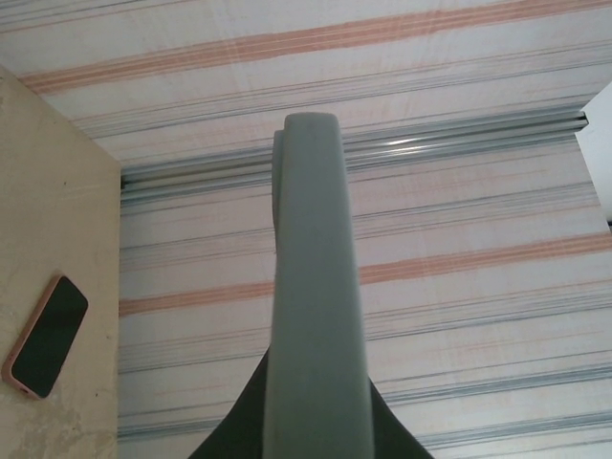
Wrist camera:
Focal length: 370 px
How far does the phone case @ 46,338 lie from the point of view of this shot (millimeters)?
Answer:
Around 461 millimeters
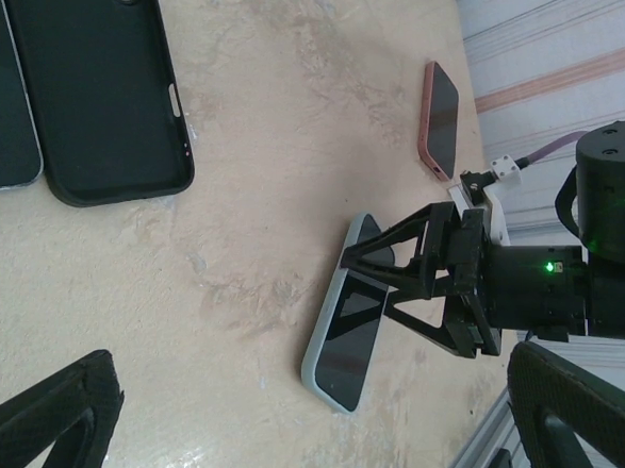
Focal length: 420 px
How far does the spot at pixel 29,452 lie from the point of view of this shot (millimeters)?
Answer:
Around 67 millimeters
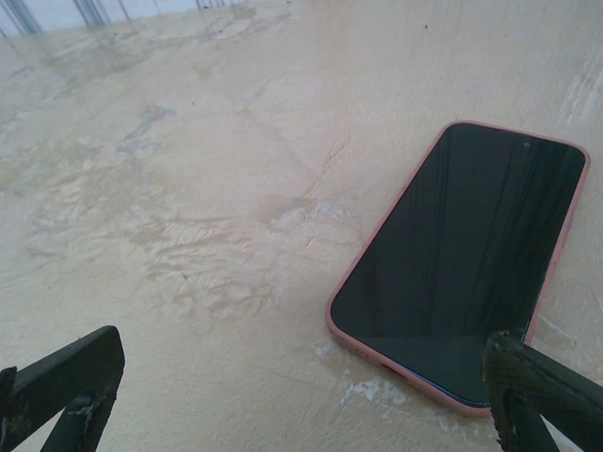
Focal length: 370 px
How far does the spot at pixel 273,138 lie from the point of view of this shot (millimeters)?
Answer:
Around 248 millimeters
